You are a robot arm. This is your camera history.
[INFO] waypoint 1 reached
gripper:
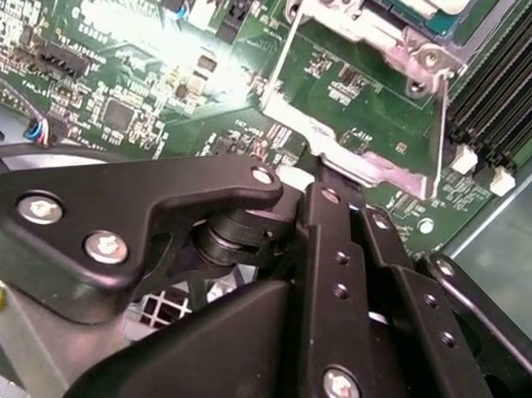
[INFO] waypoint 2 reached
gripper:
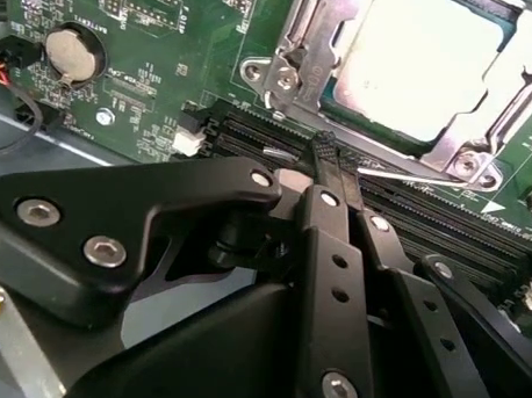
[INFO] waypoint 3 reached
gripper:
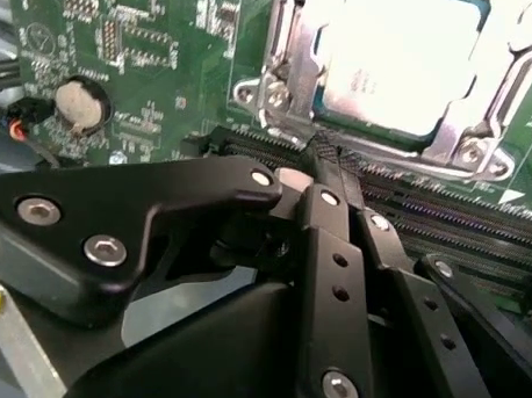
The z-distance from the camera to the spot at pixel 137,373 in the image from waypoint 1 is 5.9 cm.
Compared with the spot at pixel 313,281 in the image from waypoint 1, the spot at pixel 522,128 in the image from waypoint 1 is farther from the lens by 10.1 cm.
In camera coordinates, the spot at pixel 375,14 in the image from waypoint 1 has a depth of 16.4 cm.
